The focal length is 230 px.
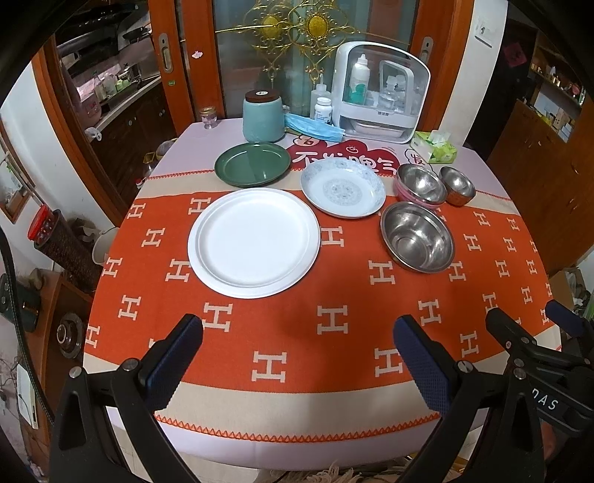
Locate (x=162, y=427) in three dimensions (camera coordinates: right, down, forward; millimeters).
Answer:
(-197, 260, 219)

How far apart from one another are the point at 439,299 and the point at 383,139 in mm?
502

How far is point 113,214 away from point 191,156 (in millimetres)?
947

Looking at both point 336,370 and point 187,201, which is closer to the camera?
point 336,370

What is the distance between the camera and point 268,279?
355mm

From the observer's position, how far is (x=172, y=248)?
383mm

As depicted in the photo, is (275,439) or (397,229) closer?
(275,439)

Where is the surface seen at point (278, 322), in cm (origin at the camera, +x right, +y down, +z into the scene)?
(-2.4, 10.3, 32.2)

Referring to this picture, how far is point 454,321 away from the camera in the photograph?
1.050ft

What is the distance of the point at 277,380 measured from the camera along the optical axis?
27.7cm

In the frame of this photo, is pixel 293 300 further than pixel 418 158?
No

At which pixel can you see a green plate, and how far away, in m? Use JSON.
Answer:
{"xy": [253, 164], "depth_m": 0.510}

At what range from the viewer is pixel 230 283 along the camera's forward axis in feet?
1.110

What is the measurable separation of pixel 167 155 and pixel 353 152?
534 mm

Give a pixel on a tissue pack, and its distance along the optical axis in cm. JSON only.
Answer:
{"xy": [435, 147], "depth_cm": 52.2}

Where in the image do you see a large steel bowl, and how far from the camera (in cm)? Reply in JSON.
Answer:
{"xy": [417, 237], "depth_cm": 40.6}

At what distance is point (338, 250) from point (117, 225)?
4.612 ft

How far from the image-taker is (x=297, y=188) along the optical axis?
0.473m

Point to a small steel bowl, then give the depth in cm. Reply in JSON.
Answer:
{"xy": [457, 186], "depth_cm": 46.3}

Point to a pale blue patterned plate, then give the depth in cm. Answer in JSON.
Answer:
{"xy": [342, 188], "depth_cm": 46.7}

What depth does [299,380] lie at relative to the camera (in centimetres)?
27.8

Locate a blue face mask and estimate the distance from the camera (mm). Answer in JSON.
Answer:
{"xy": [314, 127], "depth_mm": 567}

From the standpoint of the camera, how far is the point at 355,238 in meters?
0.406
